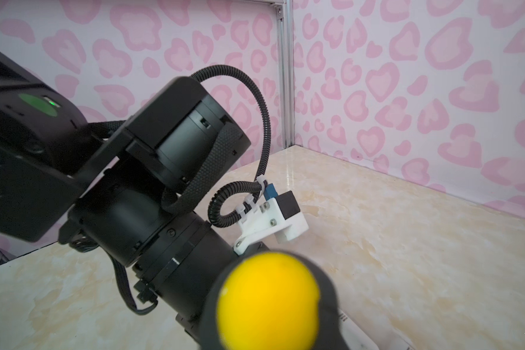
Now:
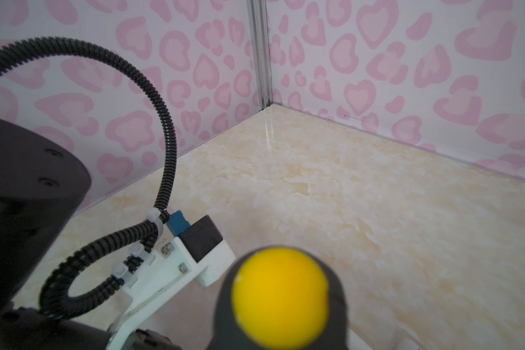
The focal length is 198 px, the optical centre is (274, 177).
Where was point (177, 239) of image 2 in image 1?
moved
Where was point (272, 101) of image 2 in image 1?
[293, 143]
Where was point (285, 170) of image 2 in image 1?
[299, 195]
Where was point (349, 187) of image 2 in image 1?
[356, 213]
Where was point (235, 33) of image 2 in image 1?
[267, 89]
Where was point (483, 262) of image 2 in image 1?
[486, 288]
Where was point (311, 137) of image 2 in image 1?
[325, 171]
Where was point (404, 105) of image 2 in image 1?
[411, 148]
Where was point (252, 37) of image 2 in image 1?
[281, 92]
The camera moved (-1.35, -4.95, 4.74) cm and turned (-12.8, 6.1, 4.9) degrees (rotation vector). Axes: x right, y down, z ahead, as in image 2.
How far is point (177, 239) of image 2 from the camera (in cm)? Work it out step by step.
Same point in image 1: it moved, so can't triangulate
Estimated depth ~ 14.9 cm
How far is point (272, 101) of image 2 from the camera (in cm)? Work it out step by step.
Same point in image 1: (293, 143)
Lens distortion: small, but non-square pixels can throw off triangulation
Estimated depth ~ 65.0 cm
